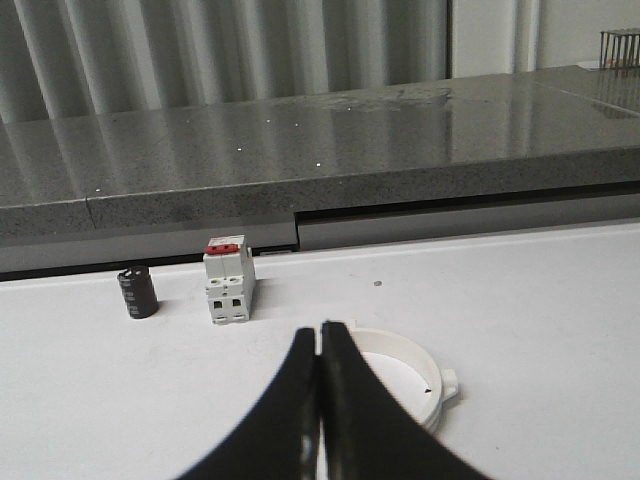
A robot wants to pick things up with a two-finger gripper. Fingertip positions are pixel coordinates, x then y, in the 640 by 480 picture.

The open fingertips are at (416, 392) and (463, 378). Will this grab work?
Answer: Yes

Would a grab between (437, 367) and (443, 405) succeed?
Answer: No

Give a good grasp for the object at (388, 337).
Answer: [[406, 375], [439, 363]]

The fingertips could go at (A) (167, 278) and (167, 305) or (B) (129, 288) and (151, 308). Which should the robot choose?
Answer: B

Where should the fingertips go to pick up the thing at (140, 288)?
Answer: [[111, 299], [161, 301]]

